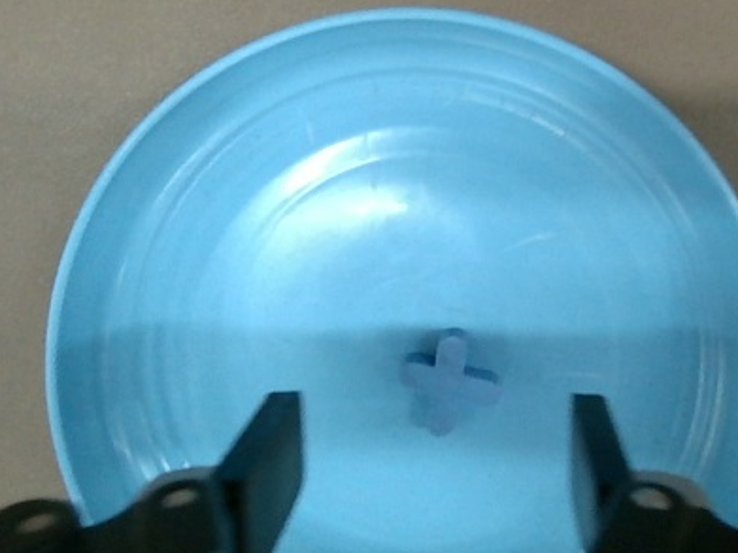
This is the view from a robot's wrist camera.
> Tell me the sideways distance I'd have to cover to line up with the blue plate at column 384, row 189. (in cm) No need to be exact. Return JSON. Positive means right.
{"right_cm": -2}
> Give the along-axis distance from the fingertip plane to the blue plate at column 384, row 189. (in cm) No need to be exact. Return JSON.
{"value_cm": 5}
